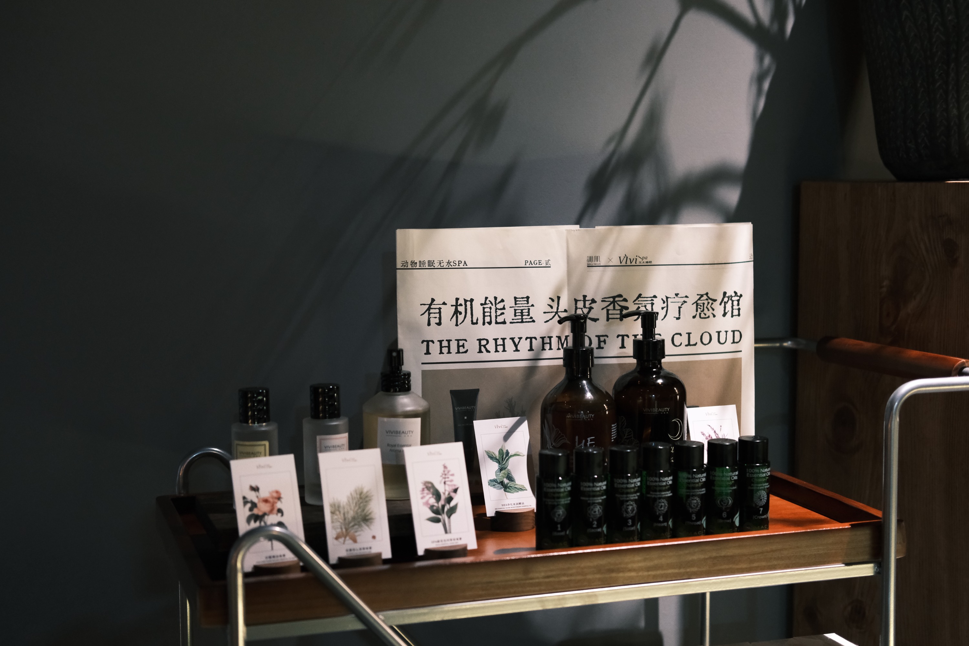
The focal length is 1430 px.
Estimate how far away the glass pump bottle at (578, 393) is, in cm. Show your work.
Opposite edges: (570, 314), (570, 454)
Physical size ≈ 13.9 cm
Size in pixels = 454 - 314 = 140 px
Distance = focal length · physical size / size in pixels = 1430 · 13.9 / 140 = 142.0 cm
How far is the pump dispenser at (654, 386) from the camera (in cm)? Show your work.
Opposite edges: (649, 310), (649, 441)
Physical size ≈ 13.3 cm
Size in pixels = 441 - 310 = 131 px
Distance = focal length · physical size / size in pixels = 1430 · 13.3 / 131 = 145.2 cm
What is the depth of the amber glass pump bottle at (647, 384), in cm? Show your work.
Opposite edges: (647, 310), (650, 441)
Physical size ≈ 13.3 cm
Size in pixels = √((650 - 647)² + (441 - 310)²) = 131 px
Distance = focal length · physical size / size in pixels = 1430 · 13.3 / 131 = 145.2 cm
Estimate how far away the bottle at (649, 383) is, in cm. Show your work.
Opposite edges: (650, 311), (650, 441)
Physical size ≈ 13.3 cm
Size in pixels = 441 - 311 = 130 px
Distance = focal length · physical size / size in pixels = 1430 · 13.3 / 130 = 146.3 cm
